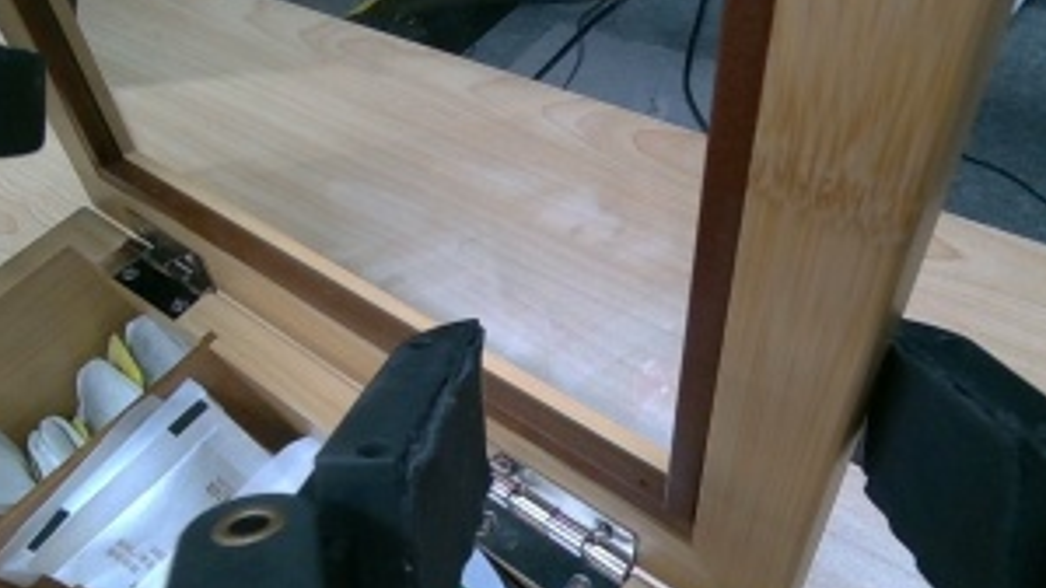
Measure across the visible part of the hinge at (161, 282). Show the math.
Physical span ≈ 1.7 cm
Edges: (148, 302), (183, 250)
Apparent span = √((183 - 148)² + (302 - 250)²) = 63 px
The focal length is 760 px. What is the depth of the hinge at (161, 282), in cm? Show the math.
Depth = focal length × physical span / apparent span = 760 × 1.7 / 63 = 20.5 cm
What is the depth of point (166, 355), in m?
0.217
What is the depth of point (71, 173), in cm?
36.0
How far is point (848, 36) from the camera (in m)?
0.060
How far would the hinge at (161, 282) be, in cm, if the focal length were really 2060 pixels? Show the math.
Depth = focal length × physical span / apparent span = 2060 × 1.7 / 63 = 55.6 cm
